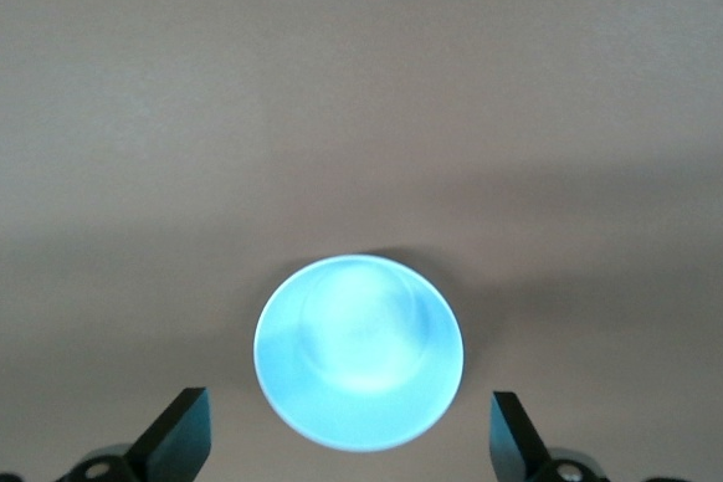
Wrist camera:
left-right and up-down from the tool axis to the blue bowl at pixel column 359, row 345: left: 0.2 in / down: 1.4 in
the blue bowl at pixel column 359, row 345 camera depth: 12.5 in
